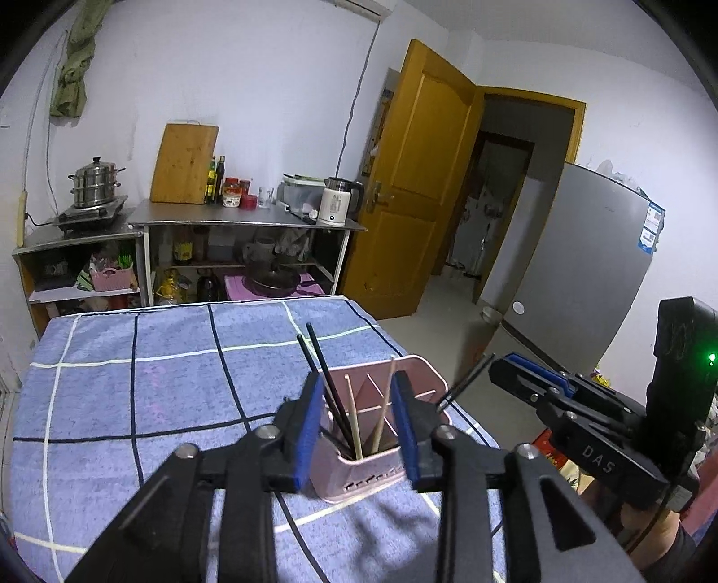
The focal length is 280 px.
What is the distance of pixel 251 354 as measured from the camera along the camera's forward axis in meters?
0.453

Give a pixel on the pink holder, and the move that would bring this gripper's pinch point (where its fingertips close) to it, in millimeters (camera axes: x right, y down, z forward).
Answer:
(379, 480), offset (31, 179, 165)

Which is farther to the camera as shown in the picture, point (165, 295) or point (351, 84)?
point (351, 84)

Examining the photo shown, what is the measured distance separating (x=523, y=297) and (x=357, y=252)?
0.977 m

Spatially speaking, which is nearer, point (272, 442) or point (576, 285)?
point (272, 442)

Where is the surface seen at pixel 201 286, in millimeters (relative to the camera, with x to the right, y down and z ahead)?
(-910, -126, 1456)

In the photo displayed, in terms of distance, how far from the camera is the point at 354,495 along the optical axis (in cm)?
28.1

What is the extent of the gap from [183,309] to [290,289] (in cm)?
92.0

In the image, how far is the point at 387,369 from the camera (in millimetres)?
320

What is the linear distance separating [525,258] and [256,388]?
116.39 inches

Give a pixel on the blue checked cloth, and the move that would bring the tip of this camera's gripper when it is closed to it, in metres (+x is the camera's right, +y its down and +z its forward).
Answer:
(134, 404), offset (-0.313, 0.102, 0.152)

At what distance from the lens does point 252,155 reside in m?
1.310

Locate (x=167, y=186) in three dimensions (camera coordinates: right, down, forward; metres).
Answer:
(-0.980, -0.635, 1.099)

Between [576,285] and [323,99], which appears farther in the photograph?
[323,99]

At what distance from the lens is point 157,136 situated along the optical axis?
94.8 cm

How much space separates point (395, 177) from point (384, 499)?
5.175ft

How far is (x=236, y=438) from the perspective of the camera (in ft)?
1.008

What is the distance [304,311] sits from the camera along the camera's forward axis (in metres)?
0.612

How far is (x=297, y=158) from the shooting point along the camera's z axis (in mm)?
1461
